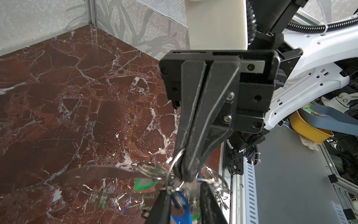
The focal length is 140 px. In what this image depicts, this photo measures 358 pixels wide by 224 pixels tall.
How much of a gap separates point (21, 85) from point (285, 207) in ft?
2.708

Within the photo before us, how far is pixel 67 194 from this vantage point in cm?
30.1

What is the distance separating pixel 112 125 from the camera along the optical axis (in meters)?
0.418

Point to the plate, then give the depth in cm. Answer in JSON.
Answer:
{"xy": [97, 172], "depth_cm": 33.5}

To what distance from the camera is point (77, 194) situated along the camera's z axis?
305 mm

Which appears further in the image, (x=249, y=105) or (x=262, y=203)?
(x=262, y=203)

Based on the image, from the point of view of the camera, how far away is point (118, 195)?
12.58 inches

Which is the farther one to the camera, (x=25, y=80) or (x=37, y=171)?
(x=25, y=80)

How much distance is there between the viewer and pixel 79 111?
410 millimetres

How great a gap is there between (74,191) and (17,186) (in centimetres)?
9.2

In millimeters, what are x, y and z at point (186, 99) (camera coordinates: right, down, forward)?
(6, -8, 100)

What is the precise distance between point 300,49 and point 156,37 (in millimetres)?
605

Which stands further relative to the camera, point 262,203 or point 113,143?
point 262,203

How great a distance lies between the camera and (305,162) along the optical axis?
1.925 feet

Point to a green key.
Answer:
(146,184)

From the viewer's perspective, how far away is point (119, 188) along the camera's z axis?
0.334 m

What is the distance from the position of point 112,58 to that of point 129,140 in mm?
352

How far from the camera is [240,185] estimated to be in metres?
0.429

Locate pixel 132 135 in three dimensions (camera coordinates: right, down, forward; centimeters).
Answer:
(-13.2, 6.3, 41.7)
